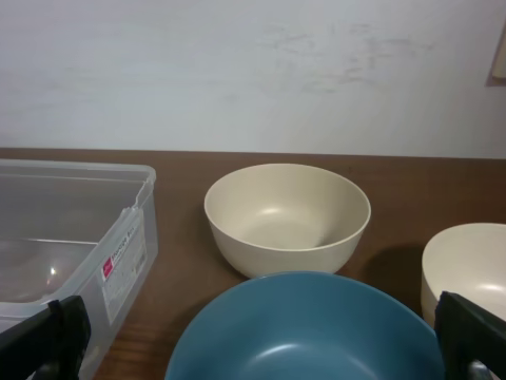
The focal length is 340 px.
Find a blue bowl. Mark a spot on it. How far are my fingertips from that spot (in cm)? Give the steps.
Where the fingertips would meet: at (252, 314), depth: about 9.5 cm
Blue bowl: at (299, 325), depth: about 26.3 cm
Ahead = object depth - fingertip depth = 26.3 - 9.5 = 16.8 cm
Right of the fingertips: about 3.6 cm
Down from the fingertips: about 7.1 cm
Distance = sqrt(ahead^2 + right^2 + down^2) = sqrt(16.8^2 + 3.6^2 + 7.1^2) = 18.6 cm
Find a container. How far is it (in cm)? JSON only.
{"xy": [39, 233], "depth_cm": 40.2}
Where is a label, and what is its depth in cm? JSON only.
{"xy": [121, 265], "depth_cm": 28.3}
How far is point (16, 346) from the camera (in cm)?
6.8
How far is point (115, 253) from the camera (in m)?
0.268
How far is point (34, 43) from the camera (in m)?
0.568
